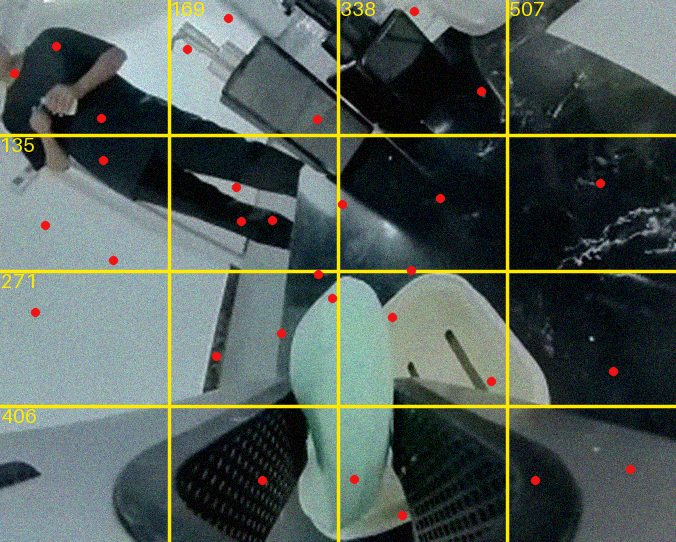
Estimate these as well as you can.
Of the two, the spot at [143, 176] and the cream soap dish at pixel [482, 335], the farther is the spot at [143, 176].
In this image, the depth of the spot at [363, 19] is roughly 19.5 cm.
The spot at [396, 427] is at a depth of 10.3 cm.
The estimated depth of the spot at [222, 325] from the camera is 187.1 cm.
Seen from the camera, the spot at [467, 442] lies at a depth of 7.1 cm.
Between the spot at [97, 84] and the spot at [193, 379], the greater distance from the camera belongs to the spot at [193, 379].
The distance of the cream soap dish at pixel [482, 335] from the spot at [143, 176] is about 125.2 cm.
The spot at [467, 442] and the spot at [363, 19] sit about 26.4 cm from each other.
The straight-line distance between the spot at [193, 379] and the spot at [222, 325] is 36.8 cm.
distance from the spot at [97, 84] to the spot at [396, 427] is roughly 132.0 cm
